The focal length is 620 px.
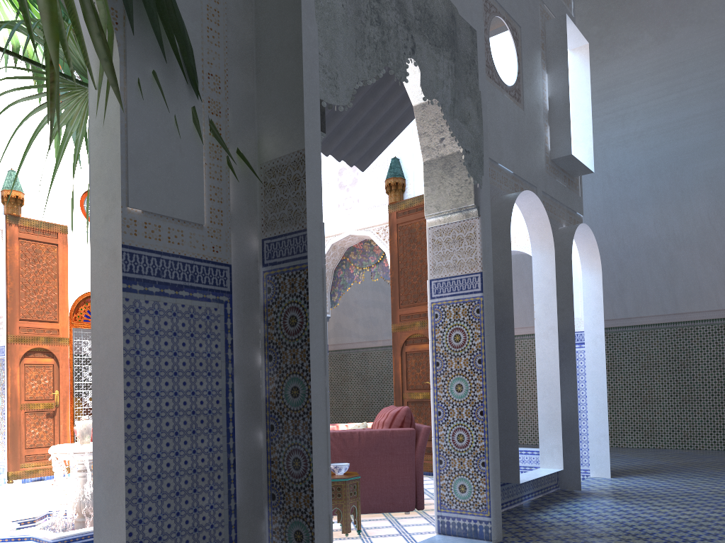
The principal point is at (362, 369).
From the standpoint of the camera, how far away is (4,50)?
173cm

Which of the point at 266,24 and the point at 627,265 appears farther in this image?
the point at 627,265

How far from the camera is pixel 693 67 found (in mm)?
6392

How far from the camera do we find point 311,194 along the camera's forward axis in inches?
74.0

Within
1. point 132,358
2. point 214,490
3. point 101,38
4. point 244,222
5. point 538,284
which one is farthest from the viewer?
point 538,284

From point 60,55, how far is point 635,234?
6157 mm

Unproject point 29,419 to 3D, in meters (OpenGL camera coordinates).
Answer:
(-3.15, -0.48, -5.87)

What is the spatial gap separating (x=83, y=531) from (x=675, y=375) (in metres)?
5.74

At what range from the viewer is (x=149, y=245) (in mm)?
1751

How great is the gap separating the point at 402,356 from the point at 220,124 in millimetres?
3884

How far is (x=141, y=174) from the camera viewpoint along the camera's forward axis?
173 centimetres

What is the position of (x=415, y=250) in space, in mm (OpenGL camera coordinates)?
(483, 1074, -5605)

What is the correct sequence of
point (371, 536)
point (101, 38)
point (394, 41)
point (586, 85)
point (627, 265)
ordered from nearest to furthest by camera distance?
point (101, 38)
point (394, 41)
point (371, 536)
point (586, 85)
point (627, 265)

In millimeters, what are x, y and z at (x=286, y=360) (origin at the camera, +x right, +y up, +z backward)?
(-248, 30, -2018)

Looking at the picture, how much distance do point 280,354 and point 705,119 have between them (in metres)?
6.23

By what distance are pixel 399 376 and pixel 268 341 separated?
12.2 feet

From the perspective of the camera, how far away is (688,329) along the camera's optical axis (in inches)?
252

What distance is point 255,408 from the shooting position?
206 cm

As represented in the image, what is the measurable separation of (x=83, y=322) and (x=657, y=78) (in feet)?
21.6

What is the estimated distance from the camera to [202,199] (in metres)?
1.90

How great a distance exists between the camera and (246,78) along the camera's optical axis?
6.87 feet

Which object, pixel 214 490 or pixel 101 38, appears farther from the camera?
pixel 214 490
